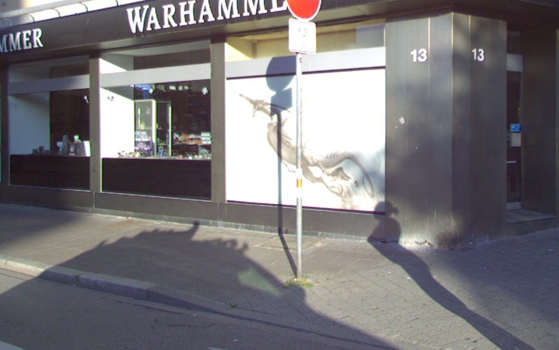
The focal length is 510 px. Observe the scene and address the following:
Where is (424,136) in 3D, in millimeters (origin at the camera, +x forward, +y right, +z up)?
(6334, 1851, 470)

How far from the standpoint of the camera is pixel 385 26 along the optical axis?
7271 mm

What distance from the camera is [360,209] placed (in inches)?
275

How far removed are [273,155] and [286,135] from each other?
15.0 inches

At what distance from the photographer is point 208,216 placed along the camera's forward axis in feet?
27.8

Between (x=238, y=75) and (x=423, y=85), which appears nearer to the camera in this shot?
(x=423, y=85)

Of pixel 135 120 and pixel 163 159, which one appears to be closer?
pixel 163 159

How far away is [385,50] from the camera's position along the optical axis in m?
6.57

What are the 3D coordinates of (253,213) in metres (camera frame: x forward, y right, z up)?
(7.98, -0.38, -0.58)

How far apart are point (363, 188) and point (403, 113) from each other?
45.0 inches

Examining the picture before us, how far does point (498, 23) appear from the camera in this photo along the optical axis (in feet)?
20.7

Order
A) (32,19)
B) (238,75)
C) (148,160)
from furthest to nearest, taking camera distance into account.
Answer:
(32,19)
(148,160)
(238,75)

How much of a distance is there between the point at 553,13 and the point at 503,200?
2.68 m

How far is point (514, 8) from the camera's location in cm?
641

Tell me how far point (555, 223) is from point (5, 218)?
9726 millimetres

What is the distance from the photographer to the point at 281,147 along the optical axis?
25.1 ft

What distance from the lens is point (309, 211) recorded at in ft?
24.3

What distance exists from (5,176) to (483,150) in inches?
400

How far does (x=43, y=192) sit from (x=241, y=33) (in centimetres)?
587

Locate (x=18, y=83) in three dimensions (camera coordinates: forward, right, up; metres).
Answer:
(11.52, -5.68, 1.96)

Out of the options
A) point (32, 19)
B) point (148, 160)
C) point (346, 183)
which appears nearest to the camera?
point (346, 183)

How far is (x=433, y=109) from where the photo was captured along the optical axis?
6246 millimetres

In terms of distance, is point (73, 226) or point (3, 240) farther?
point (73, 226)
